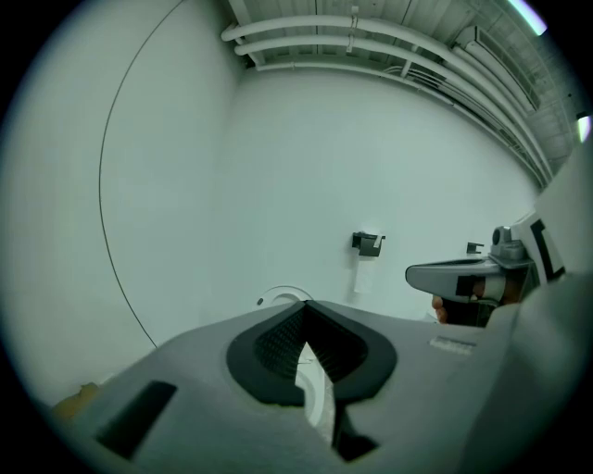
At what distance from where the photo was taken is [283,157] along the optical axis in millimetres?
849

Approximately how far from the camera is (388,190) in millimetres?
804

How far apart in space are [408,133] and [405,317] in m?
1.407

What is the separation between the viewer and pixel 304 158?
83.8 cm

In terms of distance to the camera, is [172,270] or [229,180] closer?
[172,270]

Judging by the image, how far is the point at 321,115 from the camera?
803 millimetres

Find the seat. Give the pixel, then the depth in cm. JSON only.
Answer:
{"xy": [282, 295], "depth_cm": 63.1}

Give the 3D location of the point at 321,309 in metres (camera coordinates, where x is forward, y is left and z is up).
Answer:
(0.088, -0.015, -0.051)

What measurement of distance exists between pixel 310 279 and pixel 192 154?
1.079 meters

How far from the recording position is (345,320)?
70 millimetres

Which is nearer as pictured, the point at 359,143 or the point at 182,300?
the point at 182,300

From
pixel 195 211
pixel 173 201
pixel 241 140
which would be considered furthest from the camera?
pixel 241 140

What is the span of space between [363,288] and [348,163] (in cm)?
80.9

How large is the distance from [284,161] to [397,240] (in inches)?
35.94

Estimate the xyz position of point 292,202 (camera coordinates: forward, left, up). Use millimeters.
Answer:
(865, 39, 212)

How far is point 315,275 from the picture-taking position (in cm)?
88.4

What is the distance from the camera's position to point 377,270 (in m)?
0.843

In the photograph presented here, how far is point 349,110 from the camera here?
0.781m
